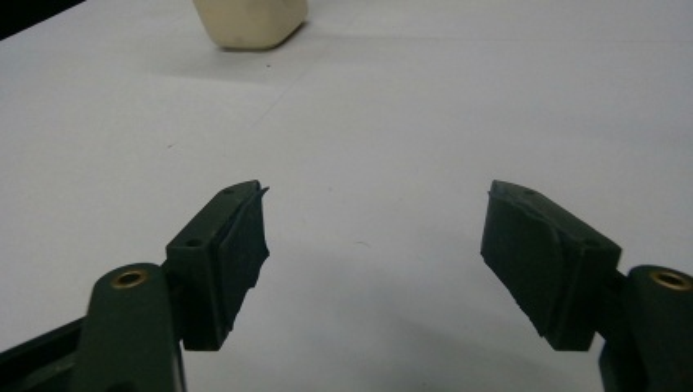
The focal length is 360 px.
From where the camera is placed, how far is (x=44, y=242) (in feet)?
0.619

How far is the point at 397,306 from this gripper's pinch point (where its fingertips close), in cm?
4.3

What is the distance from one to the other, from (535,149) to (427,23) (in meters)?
0.180

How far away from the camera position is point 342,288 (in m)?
0.142

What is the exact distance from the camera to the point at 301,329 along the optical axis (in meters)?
0.133

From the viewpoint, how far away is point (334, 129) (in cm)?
21.8

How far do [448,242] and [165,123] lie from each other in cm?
21.7

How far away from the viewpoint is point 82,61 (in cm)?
38.1

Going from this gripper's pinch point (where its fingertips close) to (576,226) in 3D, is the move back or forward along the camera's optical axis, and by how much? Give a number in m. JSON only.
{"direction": "back", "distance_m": 0.039}

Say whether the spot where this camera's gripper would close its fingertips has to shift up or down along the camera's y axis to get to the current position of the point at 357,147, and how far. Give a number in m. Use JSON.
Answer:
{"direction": "up", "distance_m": 0.034}

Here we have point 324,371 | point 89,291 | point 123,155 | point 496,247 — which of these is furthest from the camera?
point 123,155

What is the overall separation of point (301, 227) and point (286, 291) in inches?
1.30

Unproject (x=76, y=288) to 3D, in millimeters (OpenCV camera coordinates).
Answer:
(-125, 43, 163)

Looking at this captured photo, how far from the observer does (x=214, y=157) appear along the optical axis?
21.7cm

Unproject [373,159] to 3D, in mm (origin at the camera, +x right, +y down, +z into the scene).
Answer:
(15, -20, 193)

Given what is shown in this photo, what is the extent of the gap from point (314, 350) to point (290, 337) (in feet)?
0.036

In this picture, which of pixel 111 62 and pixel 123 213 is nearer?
pixel 123 213

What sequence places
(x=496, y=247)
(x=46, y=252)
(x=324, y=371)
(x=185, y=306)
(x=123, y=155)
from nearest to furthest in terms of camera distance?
(x=185, y=306), (x=496, y=247), (x=324, y=371), (x=46, y=252), (x=123, y=155)

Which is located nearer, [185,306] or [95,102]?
[185,306]

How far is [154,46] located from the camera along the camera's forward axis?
0.378m

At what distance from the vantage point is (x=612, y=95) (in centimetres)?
19.8

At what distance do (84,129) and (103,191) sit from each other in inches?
3.70

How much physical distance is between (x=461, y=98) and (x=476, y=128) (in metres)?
0.031

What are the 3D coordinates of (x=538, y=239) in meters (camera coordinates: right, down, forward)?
(0.042, 0.009, 0.077)

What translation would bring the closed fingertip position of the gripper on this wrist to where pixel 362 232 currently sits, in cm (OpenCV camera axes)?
(-0.2, 1.0, 4.8)

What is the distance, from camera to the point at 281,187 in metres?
0.189

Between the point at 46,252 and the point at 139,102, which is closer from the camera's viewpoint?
the point at 46,252
